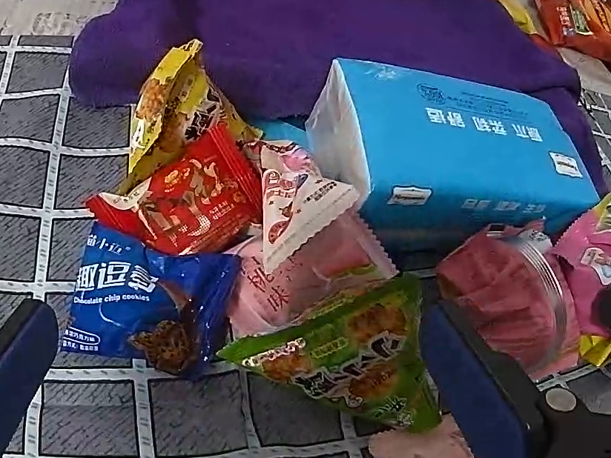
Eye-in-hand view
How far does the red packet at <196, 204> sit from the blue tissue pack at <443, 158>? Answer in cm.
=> Approximately 11.0cm.
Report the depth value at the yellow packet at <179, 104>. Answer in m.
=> Approximately 0.192m.
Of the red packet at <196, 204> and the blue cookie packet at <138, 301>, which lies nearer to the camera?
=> The blue cookie packet.
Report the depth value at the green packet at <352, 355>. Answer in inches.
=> Approximately 5.5in.
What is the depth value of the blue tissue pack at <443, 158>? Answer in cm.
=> Approximately 18.9cm.
